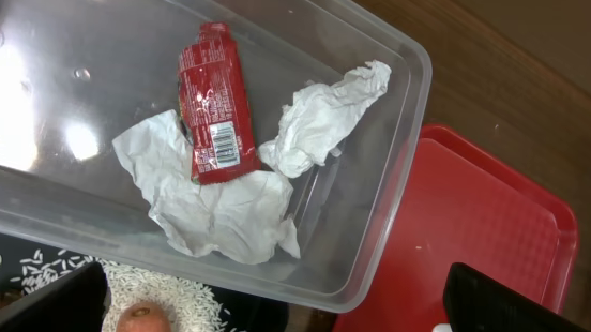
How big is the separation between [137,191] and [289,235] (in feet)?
0.401

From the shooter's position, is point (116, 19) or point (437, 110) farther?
point (437, 110)

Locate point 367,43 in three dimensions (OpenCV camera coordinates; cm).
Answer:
(5.1, -8.6, 24.5)

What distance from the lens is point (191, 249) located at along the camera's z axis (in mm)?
226

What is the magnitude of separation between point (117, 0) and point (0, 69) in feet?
0.305

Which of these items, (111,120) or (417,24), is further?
(417,24)

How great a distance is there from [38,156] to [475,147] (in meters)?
0.403

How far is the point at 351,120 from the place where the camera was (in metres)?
0.280

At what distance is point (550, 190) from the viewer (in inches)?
18.07

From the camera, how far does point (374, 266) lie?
22.5 centimetres

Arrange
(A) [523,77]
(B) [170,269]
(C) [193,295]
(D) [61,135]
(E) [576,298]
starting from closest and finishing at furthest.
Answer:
(B) [170,269]
(D) [61,135]
(C) [193,295]
(A) [523,77]
(E) [576,298]

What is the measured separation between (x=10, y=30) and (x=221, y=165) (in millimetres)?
171

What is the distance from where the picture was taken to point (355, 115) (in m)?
0.278

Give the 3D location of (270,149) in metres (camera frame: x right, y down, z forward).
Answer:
(-0.021, -0.014, 0.283)

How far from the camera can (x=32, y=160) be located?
0.231 meters

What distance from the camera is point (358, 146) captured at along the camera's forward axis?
0.943 feet

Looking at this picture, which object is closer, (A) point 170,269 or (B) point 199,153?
(A) point 170,269

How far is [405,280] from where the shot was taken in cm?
36.3

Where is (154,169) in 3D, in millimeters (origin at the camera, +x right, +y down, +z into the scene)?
(-100, 3, 243)

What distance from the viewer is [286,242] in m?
0.281

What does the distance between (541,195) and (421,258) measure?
0.189 meters

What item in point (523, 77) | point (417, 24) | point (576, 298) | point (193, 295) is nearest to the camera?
point (193, 295)

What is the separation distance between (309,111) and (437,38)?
0.199 metres
